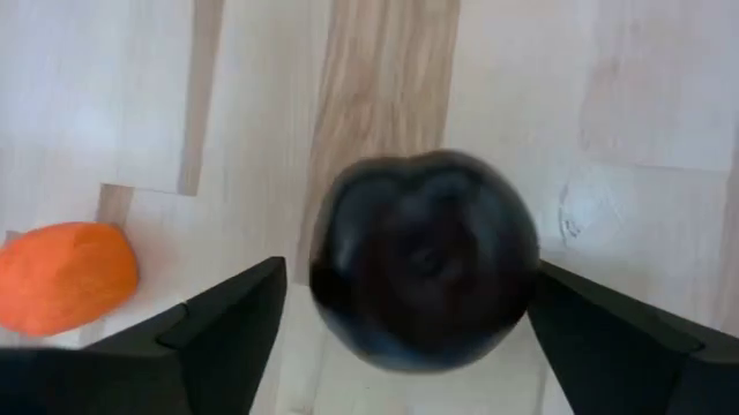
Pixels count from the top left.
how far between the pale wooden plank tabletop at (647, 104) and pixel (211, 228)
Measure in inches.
6.0 in.
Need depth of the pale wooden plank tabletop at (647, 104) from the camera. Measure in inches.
4.5 in.
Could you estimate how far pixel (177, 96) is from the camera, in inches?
5.7 in.
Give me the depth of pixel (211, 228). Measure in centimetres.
13.9 cm.
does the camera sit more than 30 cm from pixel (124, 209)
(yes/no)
No.
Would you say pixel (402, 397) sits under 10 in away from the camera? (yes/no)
Yes.
